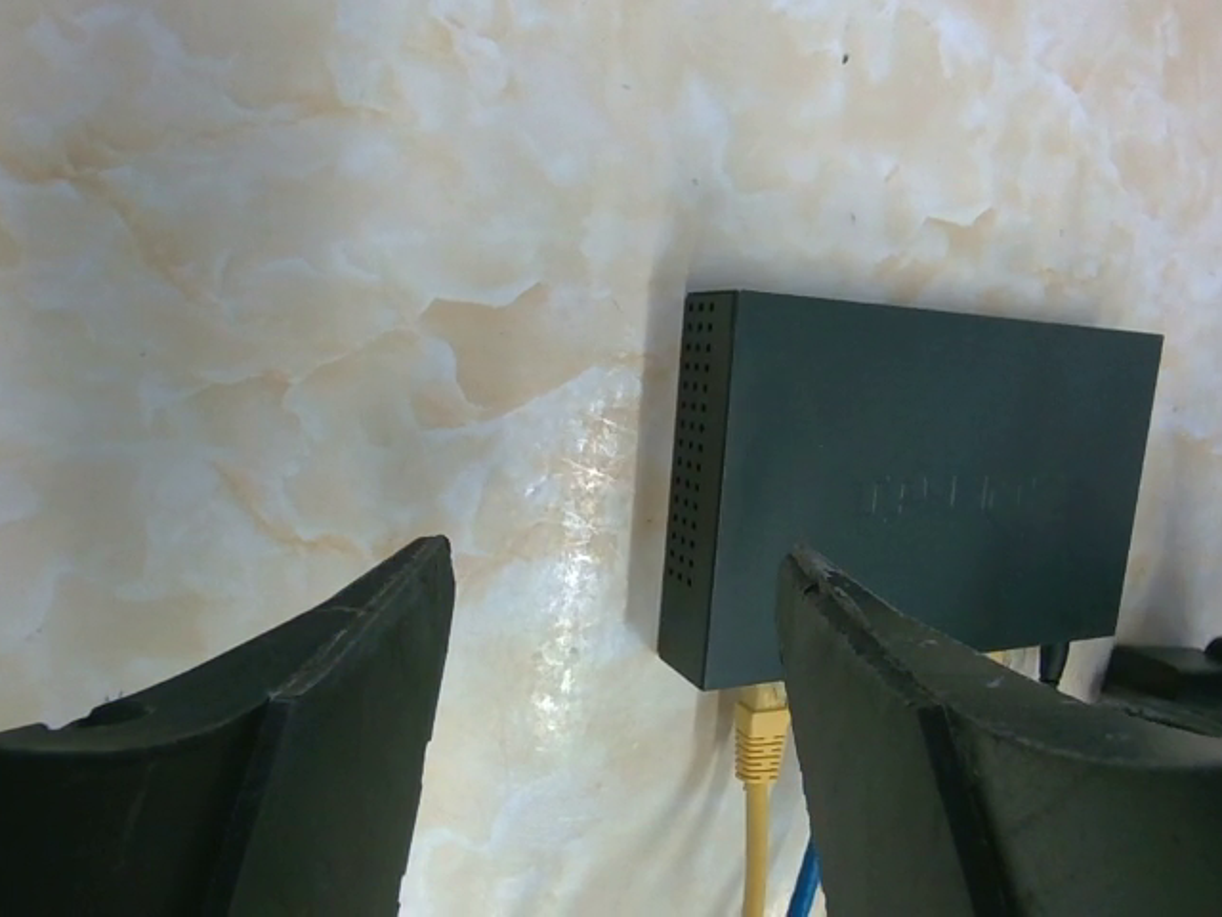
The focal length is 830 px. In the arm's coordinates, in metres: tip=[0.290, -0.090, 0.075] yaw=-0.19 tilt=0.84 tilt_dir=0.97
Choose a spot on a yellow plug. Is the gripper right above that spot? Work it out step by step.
Yellow plug: pixel (758, 711)
Going straight down, the gripper lands at: (507, 510)
Error right in the image ≈ 0.066 m
Error up in the image ≈ -0.058 m
Image right, in the arm's axes = (cos(yaw), sin(yaw)) = (cos(-0.19), sin(-0.19)) = (0.982, -0.189)
Image up, in the arm's axes = (-sin(yaw), cos(yaw)) = (0.189, 0.982)
Move = error right × image right + error up × image up = 0.066 × (0.982, -0.189) + (-0.058) × (0.189, 0.982) = (0.054, -0.069) m
New position = tip + move = (0.290, -0.090) + (0.054, -0.069) = (0.344, -0.159) m
Distance to move = √(0.054² + (-0.069)²) = 0.088 m
Lined up (within 0.02 m)? 0.088 ≥ 0.02, so no
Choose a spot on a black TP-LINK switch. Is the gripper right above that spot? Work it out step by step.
Black TP-LINK switch: pixel (911, 440)
Going straight down, the gripper lands at: (507, 510)
Error right in the image ≈ 0.105 m
Error up in the image ≈ 0.016 m
Image right, in the arm's axes = (cos(yaw), sin(yaw)) = (cos(-0.19), sin(-0.19)) = (0.982, -0.189)
Image up, in the arm's axes = (-sin(yaw), cos(yaw)) = (0.189, 0.982)
Move = error right × image right + error up × image up = 0.105 × (0.982, -0.189) + 0.016 × (0.189, 0.982) = (0.106, -0.004) m
New position = tip + move = (0.290, -0.090) + (0.106, -0.004) = (0.396, -0.094) m
Distance to move = √(0.106² + (-0.004)²) = 0.106 m
Lined up (within 0.02 m)? 0.106 ≥ 0.02, so no
